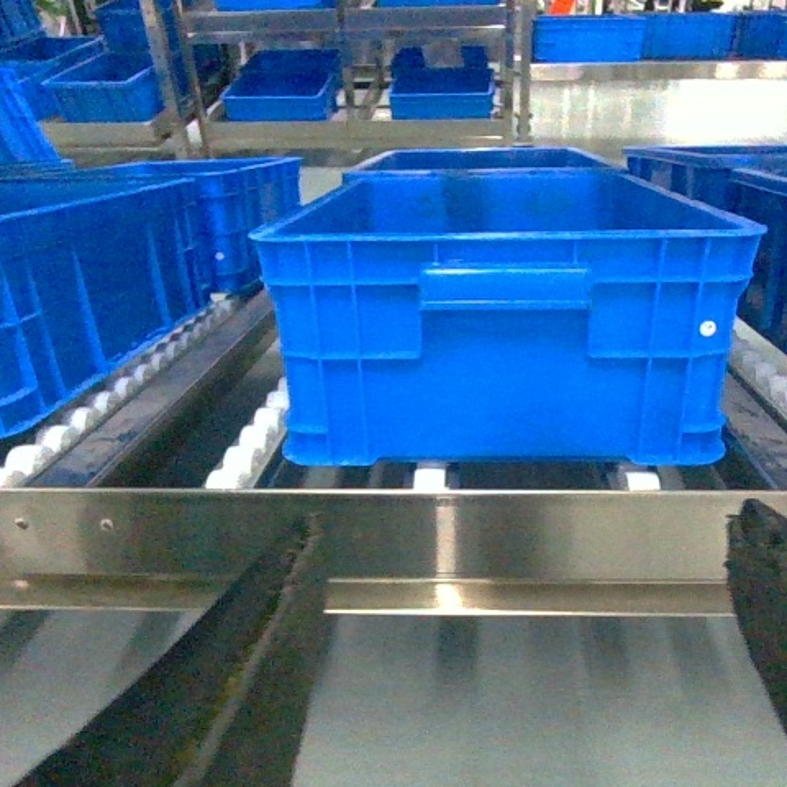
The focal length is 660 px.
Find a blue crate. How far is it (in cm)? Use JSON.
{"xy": [507, 312], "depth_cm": 41.1}
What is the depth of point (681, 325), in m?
0.414
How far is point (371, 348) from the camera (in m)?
0.426
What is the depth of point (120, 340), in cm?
66.9
